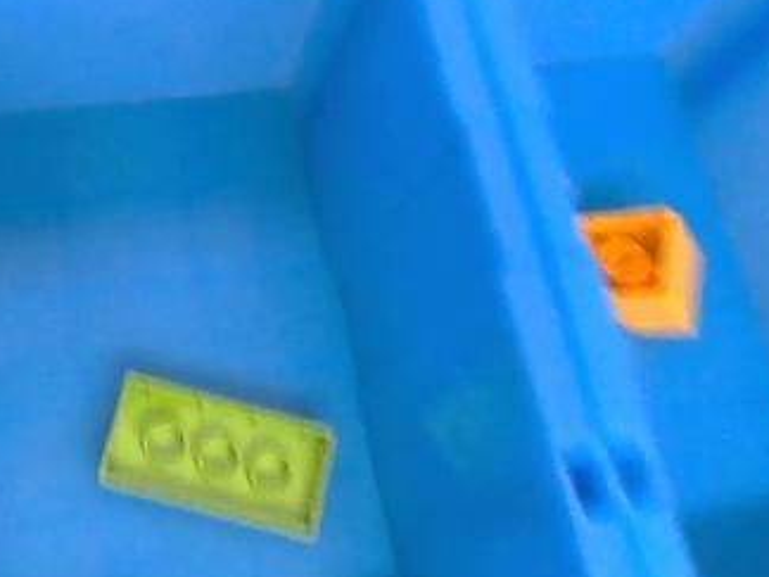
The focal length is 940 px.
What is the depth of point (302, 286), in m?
0.31
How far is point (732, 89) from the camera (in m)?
0.33
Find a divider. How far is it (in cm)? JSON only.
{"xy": [492, 212], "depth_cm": 20.0}
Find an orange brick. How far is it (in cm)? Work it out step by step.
Pixel: (644, 264)
Endpoints: (640, 210), (640, 335)
Apparent span = 335 - 210 = 125 px
True span ≈ 4.2 cm
Depth = focal length * true span / apparent span = 940 * 4.2 / 125 = 31.6 cm
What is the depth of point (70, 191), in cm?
30.3
